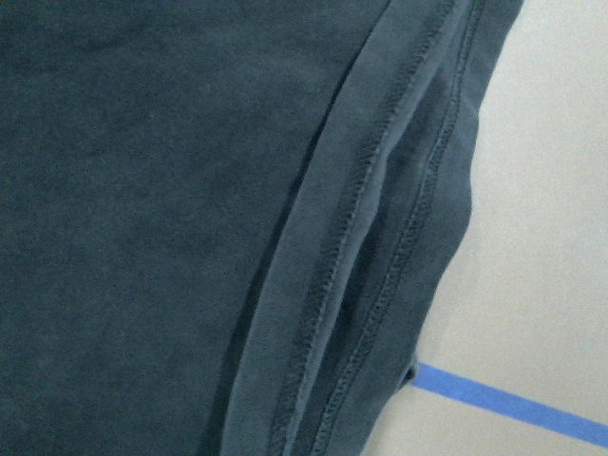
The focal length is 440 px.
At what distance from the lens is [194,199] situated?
14.8 centimetres

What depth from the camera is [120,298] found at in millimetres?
141

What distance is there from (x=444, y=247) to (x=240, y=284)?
0.253ft

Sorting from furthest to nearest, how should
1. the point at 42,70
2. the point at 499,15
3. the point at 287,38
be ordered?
the point at 499,15, the point at 287,38, the point at 42,70

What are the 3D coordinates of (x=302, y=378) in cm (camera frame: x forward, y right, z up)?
(15.3, -0.1, -5.3)

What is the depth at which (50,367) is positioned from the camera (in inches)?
5.29

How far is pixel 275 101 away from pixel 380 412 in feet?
0.391

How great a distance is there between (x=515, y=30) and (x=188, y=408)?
0.664 ft

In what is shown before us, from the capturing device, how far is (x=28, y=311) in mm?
134

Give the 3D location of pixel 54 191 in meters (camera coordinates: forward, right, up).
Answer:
(0.136, -0.078, 0.011)

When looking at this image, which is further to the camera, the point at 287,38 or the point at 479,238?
the point at 479,238

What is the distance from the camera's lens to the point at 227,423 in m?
0.148

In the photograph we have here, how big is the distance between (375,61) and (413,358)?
0.112 metres

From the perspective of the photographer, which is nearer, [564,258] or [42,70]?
[42,70]

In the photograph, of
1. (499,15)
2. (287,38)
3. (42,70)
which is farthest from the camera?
(499,15)

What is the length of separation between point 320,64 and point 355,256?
7.1 centimetres

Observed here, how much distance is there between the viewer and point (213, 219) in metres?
0.149

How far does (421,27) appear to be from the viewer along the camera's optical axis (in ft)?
0.561

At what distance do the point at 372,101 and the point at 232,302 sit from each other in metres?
0.090

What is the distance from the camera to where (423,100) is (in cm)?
17.3

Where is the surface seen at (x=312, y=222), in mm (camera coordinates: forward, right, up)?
(156, 2, 1)

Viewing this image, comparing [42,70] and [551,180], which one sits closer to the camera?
[42,70]

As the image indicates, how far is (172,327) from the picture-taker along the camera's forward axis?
0.477 feet
